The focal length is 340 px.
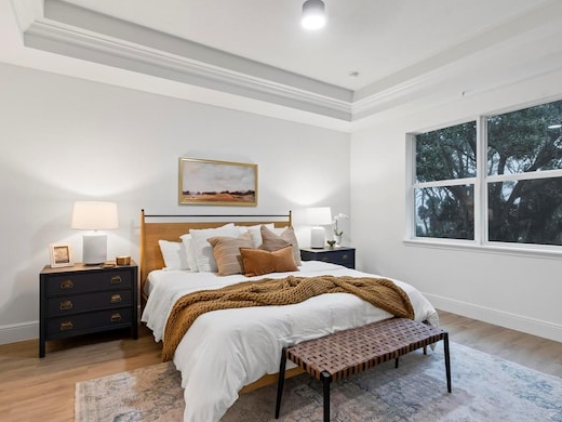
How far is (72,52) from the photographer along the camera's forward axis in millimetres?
2814

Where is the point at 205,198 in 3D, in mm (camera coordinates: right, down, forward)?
(-894, -148, 3968)

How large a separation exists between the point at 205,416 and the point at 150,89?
3115 millimetres

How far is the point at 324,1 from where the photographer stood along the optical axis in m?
2.65

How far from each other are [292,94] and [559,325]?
141 inches

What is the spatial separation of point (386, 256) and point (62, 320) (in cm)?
388

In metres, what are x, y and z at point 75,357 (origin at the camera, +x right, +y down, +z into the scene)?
(-1.66, 1.18, 2.67)

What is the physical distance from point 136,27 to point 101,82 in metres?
0.73

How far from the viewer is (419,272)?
171 inches

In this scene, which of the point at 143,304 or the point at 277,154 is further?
the point at 277,154

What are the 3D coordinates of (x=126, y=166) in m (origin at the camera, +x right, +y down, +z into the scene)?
(-1.62, -0.47, 3.49)

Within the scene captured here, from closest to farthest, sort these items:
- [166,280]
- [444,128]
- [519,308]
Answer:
[166,280] < [519,308] < [444,128]

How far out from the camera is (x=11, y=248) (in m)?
2.96

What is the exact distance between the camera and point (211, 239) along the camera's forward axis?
10.7ft

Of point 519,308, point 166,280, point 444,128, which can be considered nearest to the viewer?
point 166,280

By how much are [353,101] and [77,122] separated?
3310 mm

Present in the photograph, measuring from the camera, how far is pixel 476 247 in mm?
3772

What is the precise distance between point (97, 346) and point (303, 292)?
1926 millimetres

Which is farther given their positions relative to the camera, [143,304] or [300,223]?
[300,223]

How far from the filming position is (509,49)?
9.55ft

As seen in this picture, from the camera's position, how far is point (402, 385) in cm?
228

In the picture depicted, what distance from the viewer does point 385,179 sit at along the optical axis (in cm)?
478
